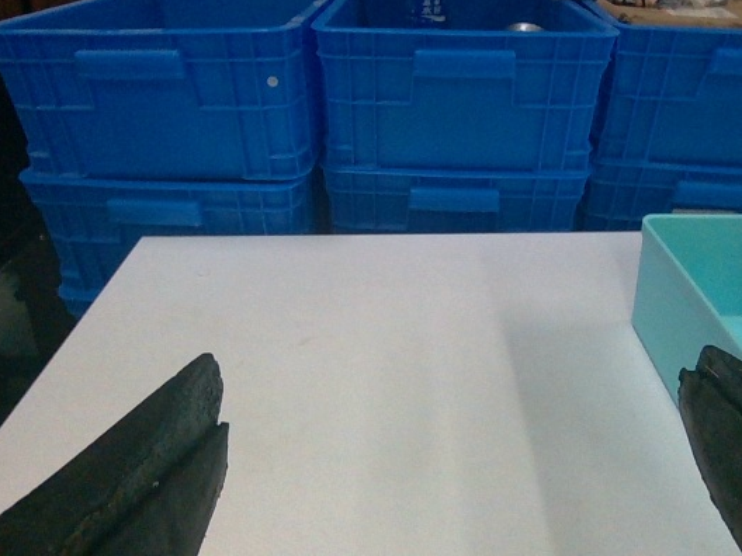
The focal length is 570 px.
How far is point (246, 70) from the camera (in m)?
0.551
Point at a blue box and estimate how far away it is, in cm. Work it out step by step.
Pixel: (153, 79)
Opposite edges: (4, 80), (319, 80)
Size in the image = 319 - 4 = 315 px
True size ~ 31.4 cm
Distance from the camera = focal length * true size / size in the image = 570 * 31.4 / 315 = 56.8 cm
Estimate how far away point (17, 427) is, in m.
0.402
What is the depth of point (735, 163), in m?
0.675
